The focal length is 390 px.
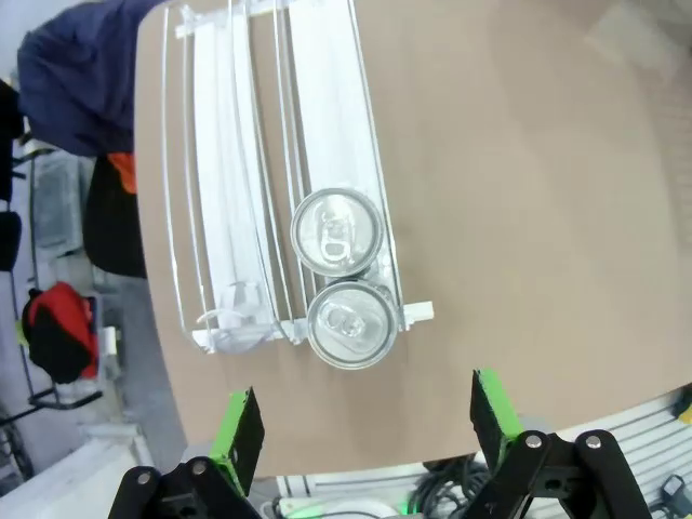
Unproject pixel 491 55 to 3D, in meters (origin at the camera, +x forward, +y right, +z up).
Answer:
(0.354, 0.148, 0.241)

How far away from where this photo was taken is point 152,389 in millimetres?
1387

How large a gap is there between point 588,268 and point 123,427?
5.665 ft

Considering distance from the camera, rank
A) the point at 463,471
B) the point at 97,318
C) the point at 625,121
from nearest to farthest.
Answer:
the point at 625,121 < the point at 463,471 < the point at 97,318

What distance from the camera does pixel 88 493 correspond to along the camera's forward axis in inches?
41.20

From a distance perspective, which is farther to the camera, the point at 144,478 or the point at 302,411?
the point at 302,411

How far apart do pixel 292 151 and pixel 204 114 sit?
0.364 ft

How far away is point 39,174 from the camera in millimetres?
1191

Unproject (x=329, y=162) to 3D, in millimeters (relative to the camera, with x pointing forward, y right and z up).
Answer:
(368, -24, 114)

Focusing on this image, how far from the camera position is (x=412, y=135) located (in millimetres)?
366

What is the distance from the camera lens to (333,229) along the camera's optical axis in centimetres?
23.1

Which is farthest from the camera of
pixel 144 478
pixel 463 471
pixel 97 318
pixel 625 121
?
pixel 97 318

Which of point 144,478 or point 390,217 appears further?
point 390,217

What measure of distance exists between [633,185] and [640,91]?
127mm

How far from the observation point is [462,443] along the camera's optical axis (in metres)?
0.384

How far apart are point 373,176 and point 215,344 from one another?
23.3 centimetres

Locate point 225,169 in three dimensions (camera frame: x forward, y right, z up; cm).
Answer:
(37.6, -13.2, 11.4)

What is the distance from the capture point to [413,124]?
1.198 feet

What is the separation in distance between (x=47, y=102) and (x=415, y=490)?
106.9cm

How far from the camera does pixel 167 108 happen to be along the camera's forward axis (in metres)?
0.380

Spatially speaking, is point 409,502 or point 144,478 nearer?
point 144,478

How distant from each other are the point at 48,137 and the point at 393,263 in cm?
91.6

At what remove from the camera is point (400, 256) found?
0.375 meters
